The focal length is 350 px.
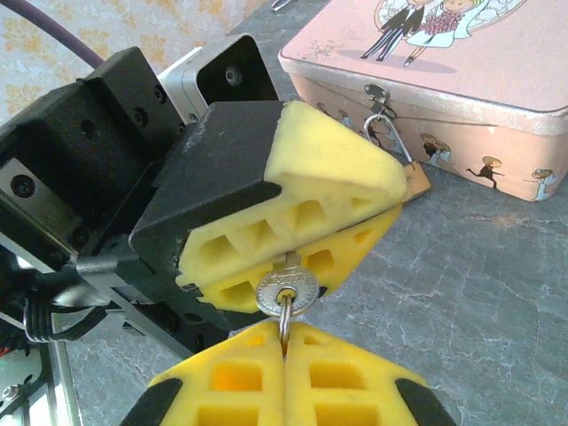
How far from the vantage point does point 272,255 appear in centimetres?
9.2

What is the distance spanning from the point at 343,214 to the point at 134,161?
2.82 inches

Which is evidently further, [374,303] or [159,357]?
[159,357]

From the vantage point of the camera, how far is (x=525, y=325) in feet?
0.682

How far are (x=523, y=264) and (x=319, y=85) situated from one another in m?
0.212

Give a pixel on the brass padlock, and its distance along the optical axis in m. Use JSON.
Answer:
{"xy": [415, 182], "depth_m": 0.273}

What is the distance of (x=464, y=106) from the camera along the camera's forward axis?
21.4 centimetres

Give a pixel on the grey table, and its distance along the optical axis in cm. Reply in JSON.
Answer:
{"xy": [479, 293], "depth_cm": 22.8}

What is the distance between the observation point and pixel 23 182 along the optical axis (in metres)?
0.087

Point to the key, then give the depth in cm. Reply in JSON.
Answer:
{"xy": [286, 291], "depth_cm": 9.1}

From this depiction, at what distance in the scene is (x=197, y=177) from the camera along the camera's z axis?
0.086 metres

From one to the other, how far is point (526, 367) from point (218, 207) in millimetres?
213

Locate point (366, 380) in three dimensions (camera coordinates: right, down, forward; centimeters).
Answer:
(1.5, 3.2, 6.5)

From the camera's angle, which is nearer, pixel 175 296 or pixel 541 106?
pixel 175 296

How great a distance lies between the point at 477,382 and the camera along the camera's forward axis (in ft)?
0.664

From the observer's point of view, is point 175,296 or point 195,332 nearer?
point 175,296

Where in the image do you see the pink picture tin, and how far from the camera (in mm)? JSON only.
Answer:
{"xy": [461, 80], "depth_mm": 219}

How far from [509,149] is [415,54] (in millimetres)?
94

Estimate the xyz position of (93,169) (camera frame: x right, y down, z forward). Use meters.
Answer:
(-0.056, -0.012, 0.099)

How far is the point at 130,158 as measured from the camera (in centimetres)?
11.3

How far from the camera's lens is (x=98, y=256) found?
89 mm
